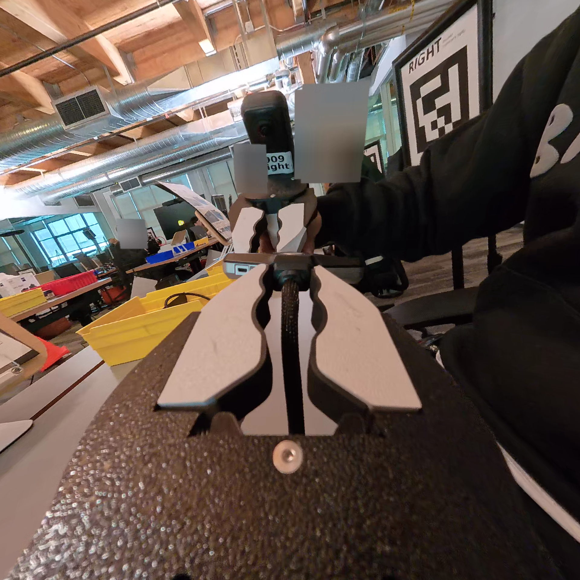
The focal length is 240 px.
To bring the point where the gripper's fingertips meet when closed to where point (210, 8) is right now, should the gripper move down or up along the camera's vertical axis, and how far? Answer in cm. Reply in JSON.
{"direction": "up", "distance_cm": 351.1}

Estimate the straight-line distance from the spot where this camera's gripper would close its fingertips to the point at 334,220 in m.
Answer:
0.24

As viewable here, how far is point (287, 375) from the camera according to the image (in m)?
0.11

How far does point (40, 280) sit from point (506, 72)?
22.010 ft

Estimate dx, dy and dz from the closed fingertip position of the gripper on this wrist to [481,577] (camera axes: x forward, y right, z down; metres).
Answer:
(-0.107, 0.029, 0.053)

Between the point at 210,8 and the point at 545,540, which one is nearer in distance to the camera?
the point at 545,540

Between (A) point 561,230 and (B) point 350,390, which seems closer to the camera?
(B) point 350,390

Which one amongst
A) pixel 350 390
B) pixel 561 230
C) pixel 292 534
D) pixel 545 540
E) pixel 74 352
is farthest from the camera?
pixel 74 352

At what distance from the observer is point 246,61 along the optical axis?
2955 millimetres

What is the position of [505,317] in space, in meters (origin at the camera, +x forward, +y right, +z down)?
(0.271, 0.240, 0.030)

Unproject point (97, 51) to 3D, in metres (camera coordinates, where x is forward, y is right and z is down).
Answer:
(2.857, -2.257, -2.796)

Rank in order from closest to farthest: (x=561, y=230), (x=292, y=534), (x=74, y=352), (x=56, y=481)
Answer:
(x=292, y=534) → (x=561, y=230) → (x=56, y=481) → (x=74, y=352)

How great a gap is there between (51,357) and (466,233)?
149.66 inches

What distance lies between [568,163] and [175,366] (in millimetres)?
341

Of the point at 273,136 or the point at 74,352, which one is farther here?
the point at 74,352

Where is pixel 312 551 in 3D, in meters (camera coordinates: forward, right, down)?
(0.038, 0.004, 0.041)

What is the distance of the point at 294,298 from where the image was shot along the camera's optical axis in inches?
4.80

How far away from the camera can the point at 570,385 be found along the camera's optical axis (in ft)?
0.62

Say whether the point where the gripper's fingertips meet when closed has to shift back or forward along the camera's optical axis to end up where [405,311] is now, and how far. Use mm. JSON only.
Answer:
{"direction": "forward", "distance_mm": 352}

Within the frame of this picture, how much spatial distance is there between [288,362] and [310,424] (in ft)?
0.65

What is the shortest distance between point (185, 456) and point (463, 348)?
373 millimetres

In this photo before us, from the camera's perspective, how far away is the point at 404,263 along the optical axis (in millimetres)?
2696

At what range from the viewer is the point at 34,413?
45.6 cm

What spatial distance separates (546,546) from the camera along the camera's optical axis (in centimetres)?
17.7

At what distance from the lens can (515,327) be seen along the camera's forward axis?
25.5 cm

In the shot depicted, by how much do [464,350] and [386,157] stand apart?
530.3 centimetres

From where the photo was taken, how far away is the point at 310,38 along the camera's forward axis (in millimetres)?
2904
